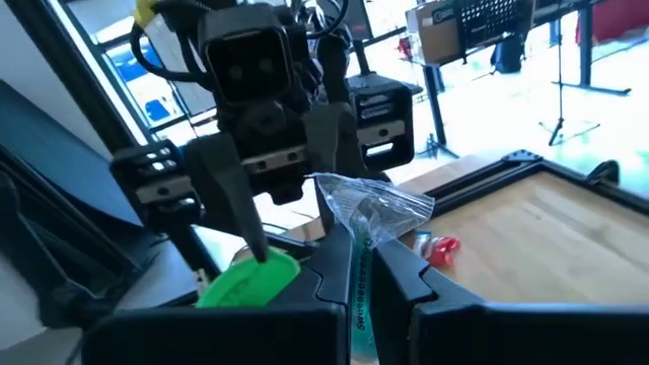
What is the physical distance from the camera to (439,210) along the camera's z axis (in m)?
0.700

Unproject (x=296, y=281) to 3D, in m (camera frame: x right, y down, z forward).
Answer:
(-0.007, 0.020, 0.068)

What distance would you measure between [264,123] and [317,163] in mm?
51

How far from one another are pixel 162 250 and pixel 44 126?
4.499ft

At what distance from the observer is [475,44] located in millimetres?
2197

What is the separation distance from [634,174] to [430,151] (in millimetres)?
1383

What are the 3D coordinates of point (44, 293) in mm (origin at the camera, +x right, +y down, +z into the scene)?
(-524, 203, 591)

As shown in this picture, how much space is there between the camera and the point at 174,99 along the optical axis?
10.992ft

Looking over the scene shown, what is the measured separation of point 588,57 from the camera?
2.833m

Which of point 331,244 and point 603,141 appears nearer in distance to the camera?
point 331,244

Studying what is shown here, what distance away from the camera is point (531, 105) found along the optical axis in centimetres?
301.9

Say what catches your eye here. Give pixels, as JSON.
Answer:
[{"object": "wrapper", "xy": [367, 215]}]

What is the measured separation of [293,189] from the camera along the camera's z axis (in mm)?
229

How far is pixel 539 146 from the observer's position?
238.5 centimetres

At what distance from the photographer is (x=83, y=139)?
2937 mm

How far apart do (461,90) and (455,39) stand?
6.368 feet

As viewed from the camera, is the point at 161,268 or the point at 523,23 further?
the point at 161,268
